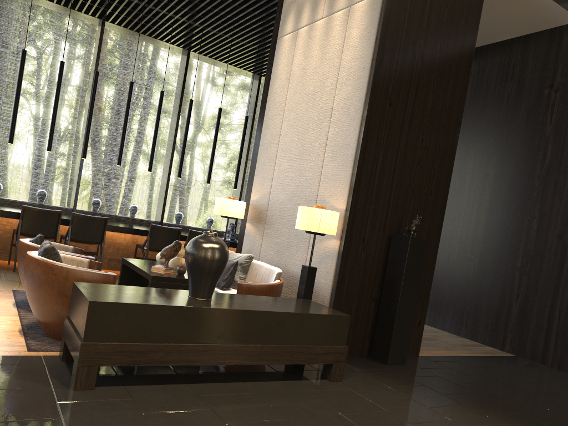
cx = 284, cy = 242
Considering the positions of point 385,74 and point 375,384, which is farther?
point 385,74

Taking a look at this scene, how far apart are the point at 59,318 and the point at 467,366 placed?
391 cm

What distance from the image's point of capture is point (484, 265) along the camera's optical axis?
6673mm

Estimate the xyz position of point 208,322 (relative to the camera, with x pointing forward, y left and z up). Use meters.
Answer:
(3.18, 0.49, -0.52)

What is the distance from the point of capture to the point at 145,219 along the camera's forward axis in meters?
8.89

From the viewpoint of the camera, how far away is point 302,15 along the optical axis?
5.66 m

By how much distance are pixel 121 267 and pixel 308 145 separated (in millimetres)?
2308

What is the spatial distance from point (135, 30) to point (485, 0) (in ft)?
18.3

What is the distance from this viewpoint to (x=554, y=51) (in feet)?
20.4

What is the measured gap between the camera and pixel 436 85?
15.9 ft

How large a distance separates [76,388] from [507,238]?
5.57m

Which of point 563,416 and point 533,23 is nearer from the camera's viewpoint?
point 563,416

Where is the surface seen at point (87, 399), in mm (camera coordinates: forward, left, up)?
(2695, 1076, -862)

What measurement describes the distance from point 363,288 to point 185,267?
5.51ft

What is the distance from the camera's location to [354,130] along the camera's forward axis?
15.1ft

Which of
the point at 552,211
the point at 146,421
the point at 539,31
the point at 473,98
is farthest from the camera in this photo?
the point at 473,98

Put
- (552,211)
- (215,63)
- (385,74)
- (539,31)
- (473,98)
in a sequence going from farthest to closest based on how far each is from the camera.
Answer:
1. (215,63)
2. (473,98)
3. (539,31)
4. (552,211)
5. (385,74)

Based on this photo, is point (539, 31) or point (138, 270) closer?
point (138, 270)

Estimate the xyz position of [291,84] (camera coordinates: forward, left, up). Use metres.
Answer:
(5.67, -0.09, 1.83)

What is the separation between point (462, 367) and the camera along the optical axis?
4980 mm

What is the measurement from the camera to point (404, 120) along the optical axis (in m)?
4.68

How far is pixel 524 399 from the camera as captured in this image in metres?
4.20

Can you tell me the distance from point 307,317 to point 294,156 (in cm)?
237
